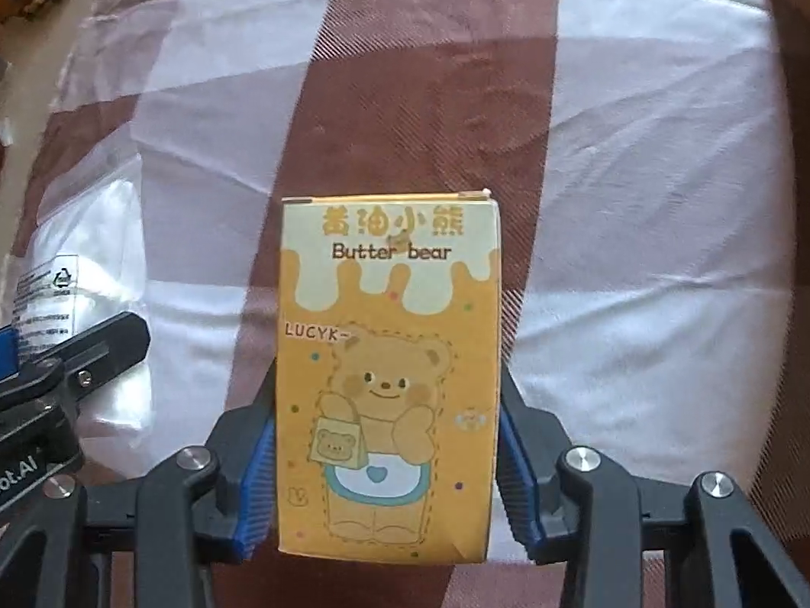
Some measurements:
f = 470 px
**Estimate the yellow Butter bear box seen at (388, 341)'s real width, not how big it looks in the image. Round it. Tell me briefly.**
Best guess: 2 in.

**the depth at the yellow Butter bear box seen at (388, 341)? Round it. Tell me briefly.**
Approximately 4 in.

